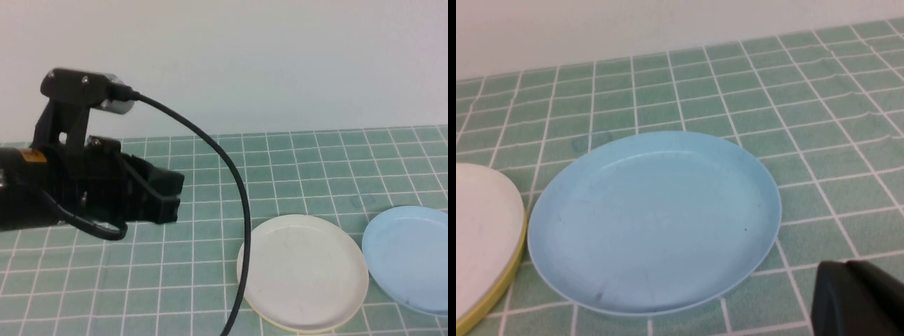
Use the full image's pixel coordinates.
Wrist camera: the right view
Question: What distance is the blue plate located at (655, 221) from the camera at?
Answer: 0.333m

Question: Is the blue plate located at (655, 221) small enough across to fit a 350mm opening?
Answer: yes

